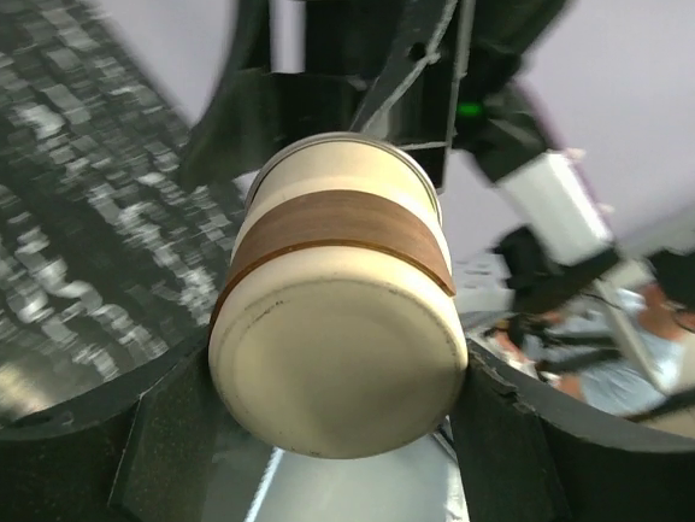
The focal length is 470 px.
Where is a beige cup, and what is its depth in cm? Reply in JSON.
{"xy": [339, 347], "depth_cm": 10.7}
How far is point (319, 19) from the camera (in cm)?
24.9
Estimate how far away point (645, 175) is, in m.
0.71
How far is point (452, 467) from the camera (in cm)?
91.9
